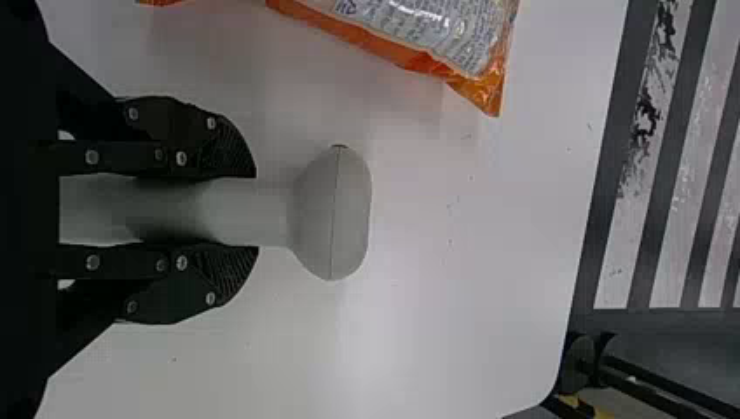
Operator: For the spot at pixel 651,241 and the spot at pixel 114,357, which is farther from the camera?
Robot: spot at pixel 651,241
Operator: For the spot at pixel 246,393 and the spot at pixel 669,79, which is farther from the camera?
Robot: spot at pixel 669,79
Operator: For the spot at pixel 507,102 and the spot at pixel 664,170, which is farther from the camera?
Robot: spot at pixel 664,170
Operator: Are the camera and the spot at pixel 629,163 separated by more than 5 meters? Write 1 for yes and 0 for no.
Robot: 0
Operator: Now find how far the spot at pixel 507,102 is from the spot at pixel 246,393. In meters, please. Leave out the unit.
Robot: 0.31
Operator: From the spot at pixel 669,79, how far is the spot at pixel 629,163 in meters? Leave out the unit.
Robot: 0.61
